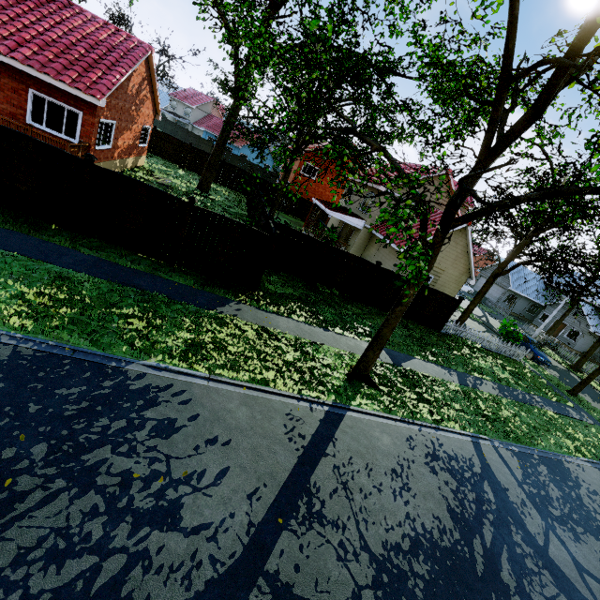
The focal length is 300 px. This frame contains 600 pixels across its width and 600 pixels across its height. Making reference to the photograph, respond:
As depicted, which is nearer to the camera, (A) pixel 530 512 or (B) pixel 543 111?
(B) pixel 543 111

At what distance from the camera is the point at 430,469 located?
7812mm

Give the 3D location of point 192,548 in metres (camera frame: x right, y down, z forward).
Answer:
(-1.51, 3.49, 4.21)

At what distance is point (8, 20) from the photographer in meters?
12.7

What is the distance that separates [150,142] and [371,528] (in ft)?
110

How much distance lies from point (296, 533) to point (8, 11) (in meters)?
21.8

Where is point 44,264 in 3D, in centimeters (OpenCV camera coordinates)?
(-679, -93, 797)

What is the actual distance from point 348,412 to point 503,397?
405 inches

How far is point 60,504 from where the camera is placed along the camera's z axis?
13.1 feet

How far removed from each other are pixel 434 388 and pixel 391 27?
18672 millimetres

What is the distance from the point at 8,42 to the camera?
471 inches

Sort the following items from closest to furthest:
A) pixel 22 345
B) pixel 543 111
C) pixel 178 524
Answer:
pixel 178 524 → pixel 22 345 → pixel 543 111

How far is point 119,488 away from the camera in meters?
4.45

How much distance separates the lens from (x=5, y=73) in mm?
12438

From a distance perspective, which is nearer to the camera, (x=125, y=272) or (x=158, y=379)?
(x=158, y=379)

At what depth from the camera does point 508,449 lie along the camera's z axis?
34.4ft

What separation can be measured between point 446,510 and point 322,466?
3.14 meters

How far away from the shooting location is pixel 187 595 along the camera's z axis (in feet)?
12.4

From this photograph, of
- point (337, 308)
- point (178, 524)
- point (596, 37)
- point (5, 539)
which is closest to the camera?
point (5, 539)

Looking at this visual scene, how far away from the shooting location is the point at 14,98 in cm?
1284

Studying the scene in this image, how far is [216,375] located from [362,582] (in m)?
4.81

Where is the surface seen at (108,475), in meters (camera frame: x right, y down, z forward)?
(-2.90, 2.66, 4.53)
